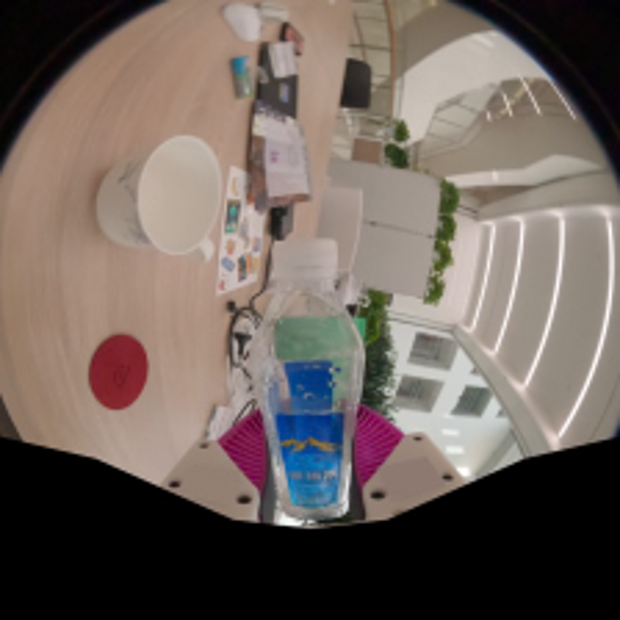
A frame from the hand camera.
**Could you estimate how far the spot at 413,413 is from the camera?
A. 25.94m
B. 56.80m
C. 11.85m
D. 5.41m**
D

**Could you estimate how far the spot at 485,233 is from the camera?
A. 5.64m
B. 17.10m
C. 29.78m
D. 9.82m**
A

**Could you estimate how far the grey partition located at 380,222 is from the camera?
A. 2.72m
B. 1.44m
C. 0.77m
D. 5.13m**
A

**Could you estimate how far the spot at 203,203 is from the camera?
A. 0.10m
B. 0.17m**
B

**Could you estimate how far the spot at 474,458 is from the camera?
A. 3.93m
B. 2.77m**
A

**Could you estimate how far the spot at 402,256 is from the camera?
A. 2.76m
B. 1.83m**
A

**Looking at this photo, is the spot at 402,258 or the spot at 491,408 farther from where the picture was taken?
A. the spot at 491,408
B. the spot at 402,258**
A

